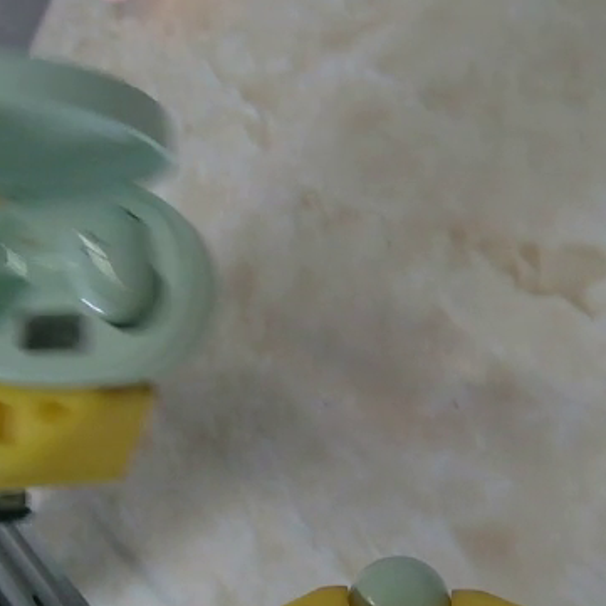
1. A hand reaching in from which edge of the photo is less likely to knock the lid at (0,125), right or left?
[A] left
[B] right
B
2. Rejecting the object shown lower in the frame, which of the lid or the earbud at (104,252) would be chosen?
[A] the lid
[B] the earbud
A
3. Which half of the photo could be discarded by mistake without losing the earbud at (104,252), left or right?
[A] left
[B] right
B
